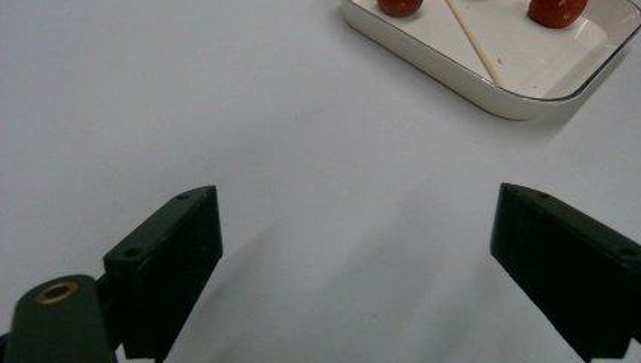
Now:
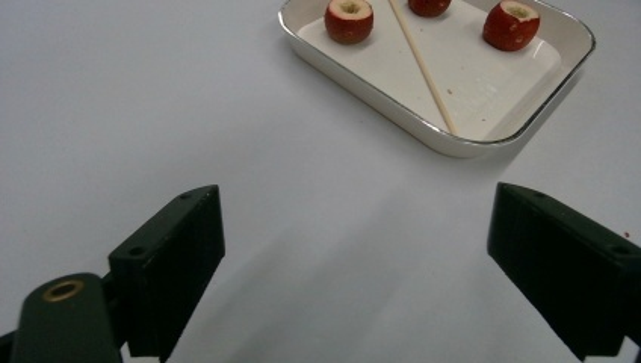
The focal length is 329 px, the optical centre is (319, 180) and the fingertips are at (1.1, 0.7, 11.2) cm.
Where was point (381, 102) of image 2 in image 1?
[433, 59]
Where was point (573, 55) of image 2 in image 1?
[619, 33]
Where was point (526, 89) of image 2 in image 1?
[575, 63]
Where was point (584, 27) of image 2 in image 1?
[631, 4]
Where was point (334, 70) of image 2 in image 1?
[391, 34]
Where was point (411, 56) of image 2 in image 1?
[460, 29]
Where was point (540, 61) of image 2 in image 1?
[586, 38]
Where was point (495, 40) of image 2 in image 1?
[541, 16]
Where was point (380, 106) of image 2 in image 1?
[434, 68]
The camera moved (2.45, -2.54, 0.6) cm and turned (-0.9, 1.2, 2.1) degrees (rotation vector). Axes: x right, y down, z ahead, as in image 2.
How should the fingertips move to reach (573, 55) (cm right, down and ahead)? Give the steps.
In image 1: (619, 33)
Lens distortion: small
Without the rotation = (619, 33) rotated by (0.9, -1.2, -2.1) degrees = (603, 19)
Parallax in y = 19 - 55 = -36 px
Pixels from centre = 19 - 180 = -161 px
Depth = (focal length × move down - pixels from centre × move ahead) / parallax = (329 × (-2.54) - (-161) × 0.6) / (-36) = (-835.66 - (-96.6)) / (-36) = -739.06 / (-36) = 20.5 cm
Right of the camera ≈ 16.1 cm
Down from the camera ≈ -7.9 cm
From the fingertips = (right, down, depth) - fingertips = (16.1, -7.9, 20.5) - (1.1, 0.7, 11.2) = (15.0, -8.6, 9.3) cm
Is that point where the fingertips would close? no
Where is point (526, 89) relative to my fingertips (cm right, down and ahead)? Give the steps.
In image 1: (575, 63)
Lens distortion: small
Without the rotation = (575, 63) rotated by (0.9, -1.2, -2.1) degrees = (561, 50)
Parallax in y = 50 - 89 = -39 px
Pixels from centre = 50 - 180 = -130 px
Depth = (focal length × move down - pixels from centre × move ahead) / parallax = (329 × (-2.54) - (-130) × 0.6) / (-39) = (-835.66 - (-78)) / (-39) = -757.66 / (-39) = 19.4 cm
Right of the camera ≈ 12.4 cm
Down from the camera ≈ -5.4 cm
From the fingertips = (right, down, depth) - fingertips = (12.4, -5.4, 19.4) - (1.1, 0.7, 11.2) = (11.3, -6.1, 8.2) cm
Is that point where the fingertips would close? no
